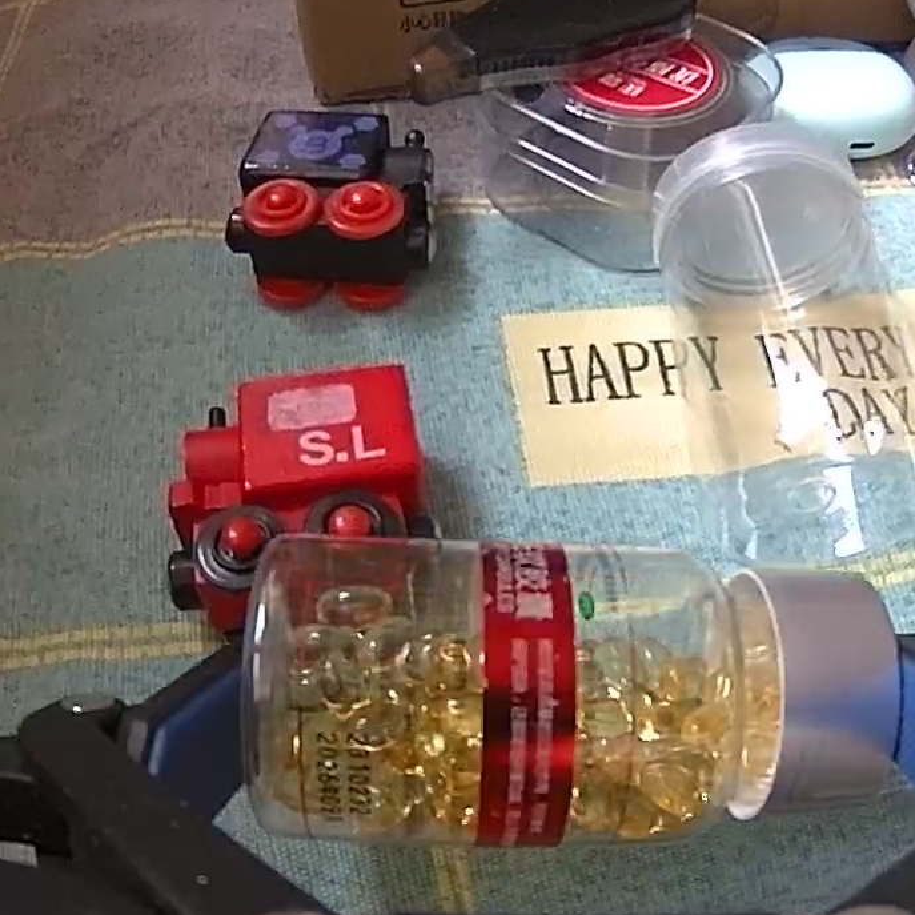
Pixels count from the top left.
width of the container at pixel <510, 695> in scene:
4.0 centimeters.
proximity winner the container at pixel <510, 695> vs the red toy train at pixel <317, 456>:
The container.
